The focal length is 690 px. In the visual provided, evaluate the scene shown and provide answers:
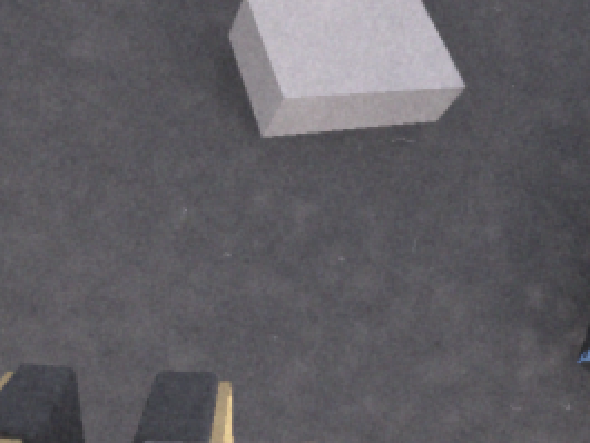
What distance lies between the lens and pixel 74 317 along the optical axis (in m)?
0.184

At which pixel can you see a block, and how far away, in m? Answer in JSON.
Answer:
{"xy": [341, 61], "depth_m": 0.229}

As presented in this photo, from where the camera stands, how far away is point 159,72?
0.753 feet

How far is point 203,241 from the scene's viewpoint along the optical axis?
0.681ft

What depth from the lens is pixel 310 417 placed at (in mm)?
194

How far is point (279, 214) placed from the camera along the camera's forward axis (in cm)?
22.1

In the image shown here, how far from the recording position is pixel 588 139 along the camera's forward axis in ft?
0.964

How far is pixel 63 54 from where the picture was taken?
219 millimetres

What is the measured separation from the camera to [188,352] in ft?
0.626

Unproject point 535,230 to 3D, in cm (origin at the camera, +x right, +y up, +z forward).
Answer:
(9.3, -0.5, 25.7)
